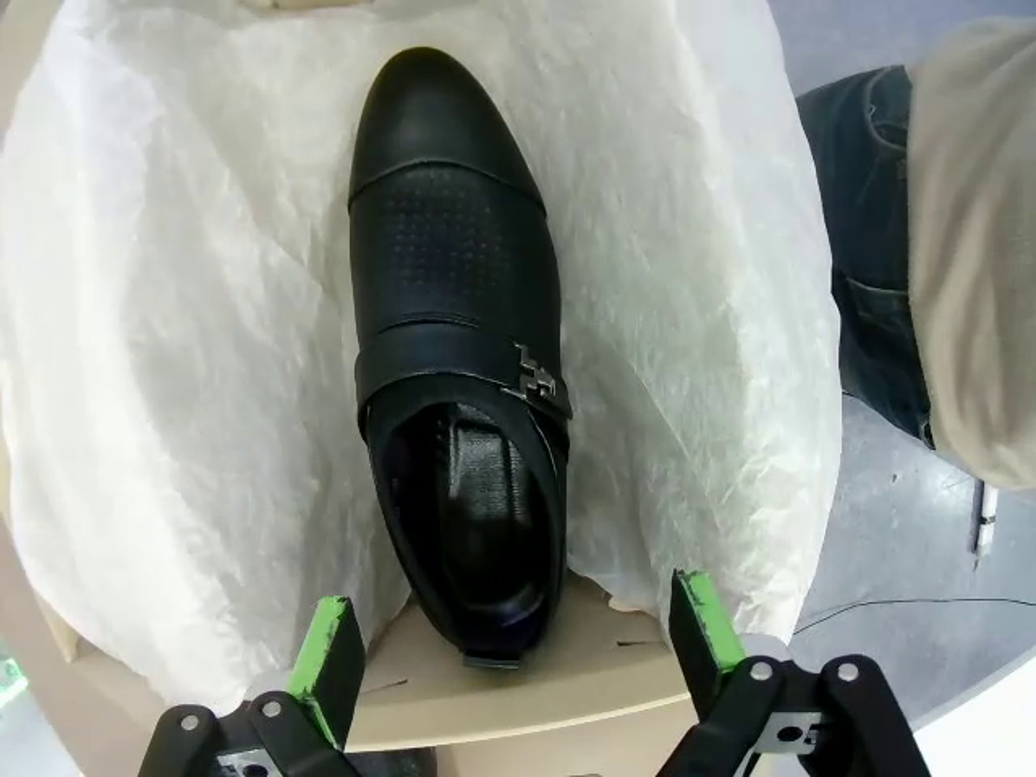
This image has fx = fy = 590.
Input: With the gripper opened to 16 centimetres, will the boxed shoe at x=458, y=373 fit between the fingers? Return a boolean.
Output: True
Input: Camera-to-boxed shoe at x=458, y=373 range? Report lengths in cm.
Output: Approx. 20.4 centimetres.
